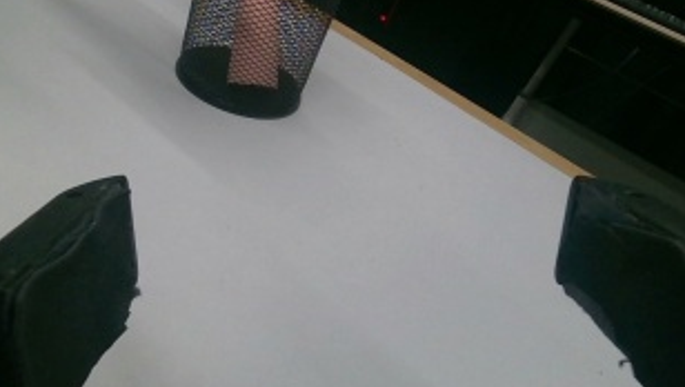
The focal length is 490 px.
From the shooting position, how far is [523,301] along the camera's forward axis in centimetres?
25.0

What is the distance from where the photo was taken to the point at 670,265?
0.225ft

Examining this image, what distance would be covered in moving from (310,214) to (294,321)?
6.5 centimetres

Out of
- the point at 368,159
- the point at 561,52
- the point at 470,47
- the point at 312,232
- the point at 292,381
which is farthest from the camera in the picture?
the point at 470,47

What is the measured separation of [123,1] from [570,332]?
0.359m

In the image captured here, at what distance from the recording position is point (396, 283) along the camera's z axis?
0.728 feet

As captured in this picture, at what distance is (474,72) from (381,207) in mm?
1569

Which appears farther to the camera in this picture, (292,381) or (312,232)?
(312,232)

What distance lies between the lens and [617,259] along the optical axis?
0.251 ft

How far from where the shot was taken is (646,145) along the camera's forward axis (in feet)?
5.106

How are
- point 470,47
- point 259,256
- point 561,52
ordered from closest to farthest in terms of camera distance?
1. point 259,256
2. point 561,52
3. point 470,47

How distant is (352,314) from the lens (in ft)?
0.645

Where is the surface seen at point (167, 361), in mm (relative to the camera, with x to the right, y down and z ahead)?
(-55, 52, 150)

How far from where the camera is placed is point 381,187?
0.919 feet

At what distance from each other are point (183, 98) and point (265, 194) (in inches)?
3.38

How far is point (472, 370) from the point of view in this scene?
20.0 cm

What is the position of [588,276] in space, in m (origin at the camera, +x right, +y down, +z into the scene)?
(0.040, 0.013, 0.083)

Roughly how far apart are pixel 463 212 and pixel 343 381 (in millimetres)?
153

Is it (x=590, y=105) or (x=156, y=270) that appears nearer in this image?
(x=156, y=270)

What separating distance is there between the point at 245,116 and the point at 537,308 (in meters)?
0.187

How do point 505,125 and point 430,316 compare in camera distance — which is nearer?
point 430,316

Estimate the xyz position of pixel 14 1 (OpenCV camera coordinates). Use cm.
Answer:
(-20.7, -12.1, 28.2)

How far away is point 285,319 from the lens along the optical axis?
0.182 metres
